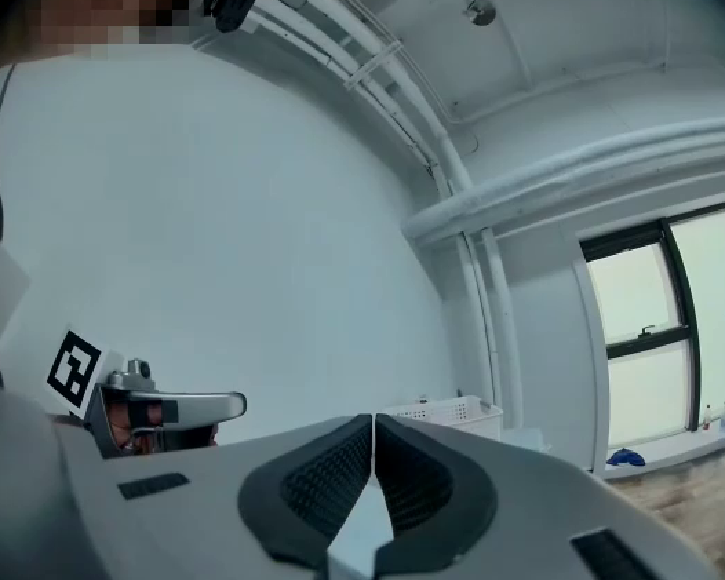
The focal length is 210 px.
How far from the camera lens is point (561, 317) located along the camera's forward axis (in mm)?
1111

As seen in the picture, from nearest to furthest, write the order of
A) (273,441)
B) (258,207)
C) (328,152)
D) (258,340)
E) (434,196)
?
1. (273,441)
2. (258,340)
3. (258,207)
4. (328,152)
5. (434,196)

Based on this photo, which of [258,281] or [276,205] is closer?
[258,281]

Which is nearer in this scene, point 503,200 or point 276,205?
point 276,205

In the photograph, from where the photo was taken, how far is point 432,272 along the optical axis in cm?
172.2

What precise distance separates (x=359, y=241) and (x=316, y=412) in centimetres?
83.2

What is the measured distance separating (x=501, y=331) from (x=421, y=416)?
3.040 ft

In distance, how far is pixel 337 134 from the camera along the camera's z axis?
1.272 m

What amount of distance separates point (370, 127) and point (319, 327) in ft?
6.315

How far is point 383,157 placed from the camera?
5.608ft

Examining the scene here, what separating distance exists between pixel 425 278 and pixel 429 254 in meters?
0.316

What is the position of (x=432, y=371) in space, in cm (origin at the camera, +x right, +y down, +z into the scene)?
(47.3, 55.0, 130.3)

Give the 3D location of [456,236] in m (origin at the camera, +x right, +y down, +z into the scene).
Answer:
(0.739, -0.436, 1.545)

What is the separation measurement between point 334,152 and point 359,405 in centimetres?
140.3

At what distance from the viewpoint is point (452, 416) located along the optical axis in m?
0.697

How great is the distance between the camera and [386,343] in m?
1.033

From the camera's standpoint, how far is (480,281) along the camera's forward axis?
1376 millimetres

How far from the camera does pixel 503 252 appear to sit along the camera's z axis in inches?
57.92

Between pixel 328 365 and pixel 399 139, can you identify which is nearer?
pixel 328 365

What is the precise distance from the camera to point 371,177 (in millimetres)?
1432

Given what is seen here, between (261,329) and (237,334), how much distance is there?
0.247 feet

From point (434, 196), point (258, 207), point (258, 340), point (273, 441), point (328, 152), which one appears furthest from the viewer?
point (434, 196)

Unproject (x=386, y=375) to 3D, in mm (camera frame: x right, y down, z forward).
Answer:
(117, 419, 964)
